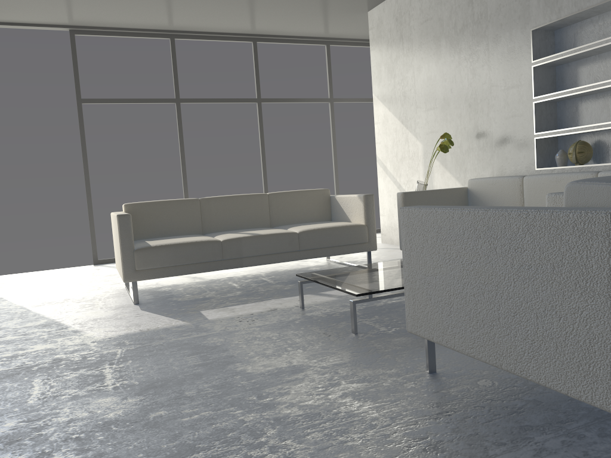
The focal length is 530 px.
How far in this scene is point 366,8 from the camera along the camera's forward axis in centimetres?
556

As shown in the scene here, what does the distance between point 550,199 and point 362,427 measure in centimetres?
117

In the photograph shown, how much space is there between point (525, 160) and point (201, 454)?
3.30 metres

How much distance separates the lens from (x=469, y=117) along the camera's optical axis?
14.4ft

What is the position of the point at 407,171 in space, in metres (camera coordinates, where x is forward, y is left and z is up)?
(5.28, -1.02, 0.57)

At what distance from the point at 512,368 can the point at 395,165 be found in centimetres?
422

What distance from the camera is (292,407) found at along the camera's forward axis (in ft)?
5.46

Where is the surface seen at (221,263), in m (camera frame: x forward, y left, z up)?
(3.64, 0.58, -0.24)

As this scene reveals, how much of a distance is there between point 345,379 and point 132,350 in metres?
1.08

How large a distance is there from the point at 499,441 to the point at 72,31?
569cm

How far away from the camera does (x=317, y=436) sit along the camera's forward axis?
57.4 inches

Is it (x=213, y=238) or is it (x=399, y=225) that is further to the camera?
(x=399, y=225)

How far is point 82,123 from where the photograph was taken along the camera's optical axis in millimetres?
5573

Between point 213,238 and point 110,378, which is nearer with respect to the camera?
point 110,378

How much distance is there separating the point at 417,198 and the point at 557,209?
2.76 metres

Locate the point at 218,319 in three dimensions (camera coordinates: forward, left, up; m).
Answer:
(2.88, 0.48, -0.49)

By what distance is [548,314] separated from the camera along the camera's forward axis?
1.26 meters

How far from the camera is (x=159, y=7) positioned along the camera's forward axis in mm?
5097

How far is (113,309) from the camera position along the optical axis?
334 centimetres

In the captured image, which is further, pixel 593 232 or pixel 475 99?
pixel 475 99

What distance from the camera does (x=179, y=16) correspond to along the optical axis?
5394 mm

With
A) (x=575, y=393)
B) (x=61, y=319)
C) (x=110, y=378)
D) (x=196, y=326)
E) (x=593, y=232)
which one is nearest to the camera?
(x=593, y=232)

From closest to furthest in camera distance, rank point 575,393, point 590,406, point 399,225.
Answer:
point 575,393, point 590,406, point 399,225
